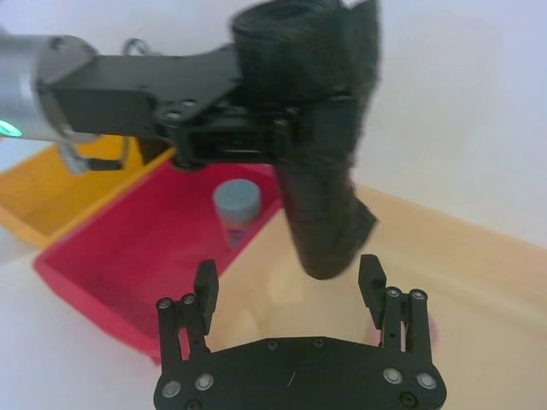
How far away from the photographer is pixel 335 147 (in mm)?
138

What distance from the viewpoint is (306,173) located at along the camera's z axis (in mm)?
151

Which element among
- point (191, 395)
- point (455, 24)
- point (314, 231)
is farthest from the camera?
point (455, 24)

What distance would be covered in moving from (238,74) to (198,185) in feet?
1.195

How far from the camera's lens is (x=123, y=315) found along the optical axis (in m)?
0.365

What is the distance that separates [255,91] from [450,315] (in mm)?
321

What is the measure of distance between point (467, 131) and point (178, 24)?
0.329m

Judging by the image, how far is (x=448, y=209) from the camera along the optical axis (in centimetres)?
33.4

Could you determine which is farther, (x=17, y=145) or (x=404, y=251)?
(x=17, y=145)

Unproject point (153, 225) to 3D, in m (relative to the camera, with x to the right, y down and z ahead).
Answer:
(-0.162, 0.028, 0.447)

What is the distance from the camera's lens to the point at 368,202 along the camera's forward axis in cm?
37.7

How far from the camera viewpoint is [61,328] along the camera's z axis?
360 mm

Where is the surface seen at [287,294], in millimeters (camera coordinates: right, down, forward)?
(14, 99, 372)

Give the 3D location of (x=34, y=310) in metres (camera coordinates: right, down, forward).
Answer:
(-0.272, 0.119, 0.376)

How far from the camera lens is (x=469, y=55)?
24.3 cm

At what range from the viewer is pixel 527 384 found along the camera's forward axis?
0.968 feet

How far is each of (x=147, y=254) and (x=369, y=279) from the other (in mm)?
332

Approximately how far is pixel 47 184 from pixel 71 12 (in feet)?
0.829

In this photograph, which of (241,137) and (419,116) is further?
(419,116)

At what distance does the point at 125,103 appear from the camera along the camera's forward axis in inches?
5.99

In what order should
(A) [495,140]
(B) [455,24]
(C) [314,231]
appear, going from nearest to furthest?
(C) [314,231]
(B) [455,24]
(A) [495,140]

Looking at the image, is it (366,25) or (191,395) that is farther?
(366,25)

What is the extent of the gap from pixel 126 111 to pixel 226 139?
5.7cm
